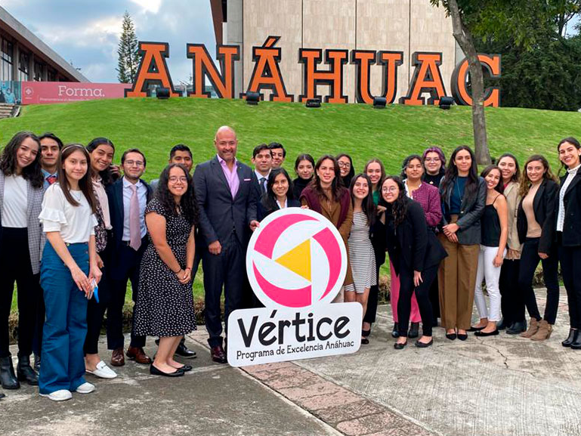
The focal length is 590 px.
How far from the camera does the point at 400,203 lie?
565 cm

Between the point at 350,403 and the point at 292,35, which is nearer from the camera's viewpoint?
the point at 350,403

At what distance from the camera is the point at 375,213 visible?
19.3 ft

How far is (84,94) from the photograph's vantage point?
37647 millimetres

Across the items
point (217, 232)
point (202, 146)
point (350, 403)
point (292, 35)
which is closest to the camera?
point (350, 403)

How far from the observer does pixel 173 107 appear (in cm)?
1920

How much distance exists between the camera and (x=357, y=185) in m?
5.75

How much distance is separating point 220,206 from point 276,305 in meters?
1.02

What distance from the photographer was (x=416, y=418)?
154 inches

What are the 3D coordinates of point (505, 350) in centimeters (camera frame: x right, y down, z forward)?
(206, 126, 564)

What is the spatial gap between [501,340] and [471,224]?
123 cm

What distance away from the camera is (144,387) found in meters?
4.56

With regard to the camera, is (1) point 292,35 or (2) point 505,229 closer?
(2) point 505,229

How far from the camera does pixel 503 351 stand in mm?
5587

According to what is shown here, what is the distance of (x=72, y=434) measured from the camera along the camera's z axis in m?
3.61

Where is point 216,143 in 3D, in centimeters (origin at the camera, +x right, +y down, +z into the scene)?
(-68, -68, 539)

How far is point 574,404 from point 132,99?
18.4 metres

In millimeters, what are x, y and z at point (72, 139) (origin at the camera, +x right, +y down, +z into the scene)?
(-5236, -1885, 14153)

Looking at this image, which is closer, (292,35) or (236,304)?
(236,304)

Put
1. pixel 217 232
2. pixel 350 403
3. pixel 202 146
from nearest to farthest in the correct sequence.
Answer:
pixel 350 403
pixel 217 232
pixel 202 146

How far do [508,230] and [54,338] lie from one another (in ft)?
15.0

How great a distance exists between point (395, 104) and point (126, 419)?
19815mm

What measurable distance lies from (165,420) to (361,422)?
1.28 meters
